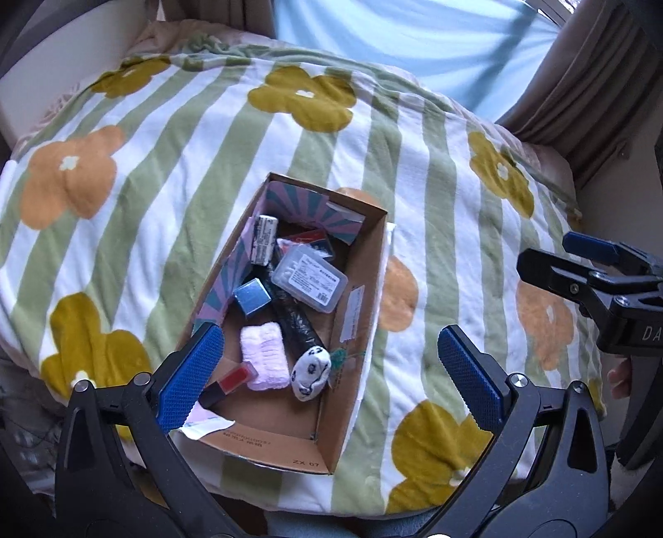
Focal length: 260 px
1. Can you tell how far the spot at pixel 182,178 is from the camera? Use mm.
Measured from the camera, the spot at pixel 182,178 is 400 millimetres away.
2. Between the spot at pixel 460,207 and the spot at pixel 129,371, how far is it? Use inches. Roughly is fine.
The distance of the spot at pixel 129,371 from the spot at pixel 460,207 is about 28 inches.
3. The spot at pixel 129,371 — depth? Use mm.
Looking through the camera, the spot at pixel 129,371 is about 272 millimetres away.
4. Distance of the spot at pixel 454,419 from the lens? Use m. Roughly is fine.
The distance between the lens and the spot at pixel 454,419 is 0.33 metres.
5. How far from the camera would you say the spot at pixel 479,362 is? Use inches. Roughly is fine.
From the lens, the spot at pixel 479,362 is about 3 inches away.
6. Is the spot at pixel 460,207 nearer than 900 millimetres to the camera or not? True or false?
true
